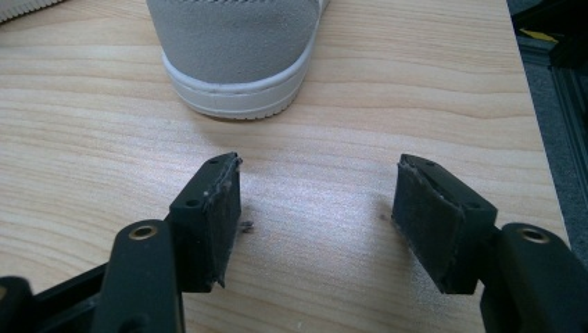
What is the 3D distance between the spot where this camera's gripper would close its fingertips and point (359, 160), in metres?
0.020

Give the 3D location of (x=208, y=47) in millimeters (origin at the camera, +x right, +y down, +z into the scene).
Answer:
(-27, -38, 96)

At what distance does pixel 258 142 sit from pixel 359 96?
0.050m

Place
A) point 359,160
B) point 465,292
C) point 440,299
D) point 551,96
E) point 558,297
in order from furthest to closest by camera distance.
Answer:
1. point 551,96
2. point 359,160
3. point 440,299
4. point 465,292
5. point 558,297

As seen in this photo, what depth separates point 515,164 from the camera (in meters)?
0.117

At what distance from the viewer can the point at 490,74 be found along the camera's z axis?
0.142 metres

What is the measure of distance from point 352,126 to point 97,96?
0.113 m

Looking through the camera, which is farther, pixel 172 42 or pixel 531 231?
pixel 172 42

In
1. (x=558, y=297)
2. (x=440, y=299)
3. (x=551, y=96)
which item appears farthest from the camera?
(x=551, y=96)

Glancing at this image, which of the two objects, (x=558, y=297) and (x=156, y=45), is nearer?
(x=558, y=297)

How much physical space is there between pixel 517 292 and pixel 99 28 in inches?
7.83

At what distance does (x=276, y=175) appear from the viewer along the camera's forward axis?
4.50 inches

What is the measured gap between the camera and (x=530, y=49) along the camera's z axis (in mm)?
980

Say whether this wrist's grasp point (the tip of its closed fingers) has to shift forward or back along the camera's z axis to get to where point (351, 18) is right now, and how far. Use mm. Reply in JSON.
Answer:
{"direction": "forward", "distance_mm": 49}

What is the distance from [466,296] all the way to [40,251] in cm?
13.9

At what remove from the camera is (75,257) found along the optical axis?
0.099 metres

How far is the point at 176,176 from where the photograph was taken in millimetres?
113

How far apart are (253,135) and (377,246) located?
0.064 m

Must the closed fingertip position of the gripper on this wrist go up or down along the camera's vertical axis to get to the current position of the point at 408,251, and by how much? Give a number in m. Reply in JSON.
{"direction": "down", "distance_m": 0.022}

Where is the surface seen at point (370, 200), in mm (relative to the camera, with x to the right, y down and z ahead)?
(28, 12, 110)

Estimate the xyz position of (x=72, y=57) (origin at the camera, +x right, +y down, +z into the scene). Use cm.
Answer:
(-10.7, -5.3, 14.5)

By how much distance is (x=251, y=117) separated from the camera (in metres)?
0.121

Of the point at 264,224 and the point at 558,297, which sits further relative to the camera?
the point at 264,224

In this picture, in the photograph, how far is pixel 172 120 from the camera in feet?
0.416

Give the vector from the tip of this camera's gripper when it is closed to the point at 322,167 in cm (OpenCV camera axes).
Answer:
(0.2, -0.6, 0.4)

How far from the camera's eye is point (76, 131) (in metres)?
0.124
